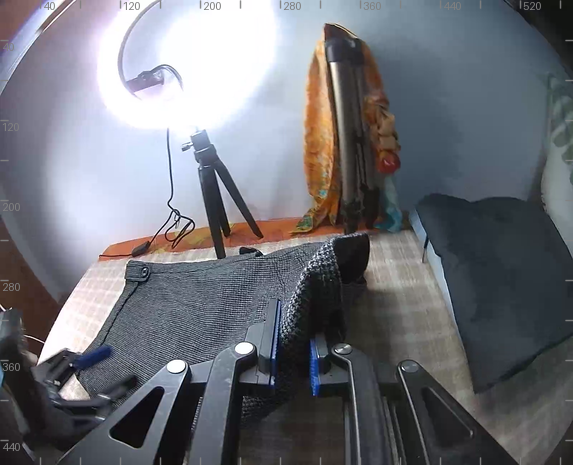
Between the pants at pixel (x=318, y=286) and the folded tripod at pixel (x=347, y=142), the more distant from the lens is the folded tripod.
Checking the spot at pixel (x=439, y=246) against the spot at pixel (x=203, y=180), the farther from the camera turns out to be the spot at pixel (x=203, y=180).
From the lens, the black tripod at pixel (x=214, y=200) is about three hundred nine millimetres away.
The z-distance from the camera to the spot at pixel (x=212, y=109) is two hundred eighty-one millimetres.
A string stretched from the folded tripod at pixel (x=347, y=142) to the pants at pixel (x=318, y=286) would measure two hundred twenty-two millimetres.
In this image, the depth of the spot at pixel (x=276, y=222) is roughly four hundred twenty-four millimetres.
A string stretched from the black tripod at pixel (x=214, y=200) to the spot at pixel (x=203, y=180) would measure thirty-five millimetres.
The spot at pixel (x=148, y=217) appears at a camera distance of four hundred forty-five millimetres.
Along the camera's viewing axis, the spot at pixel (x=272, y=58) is two hundred thirty-six millimetres out.
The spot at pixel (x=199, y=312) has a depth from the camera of two hundred fifty-five millimetres.
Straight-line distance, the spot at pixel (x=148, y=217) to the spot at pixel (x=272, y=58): four hundred twenty-six millimetres.
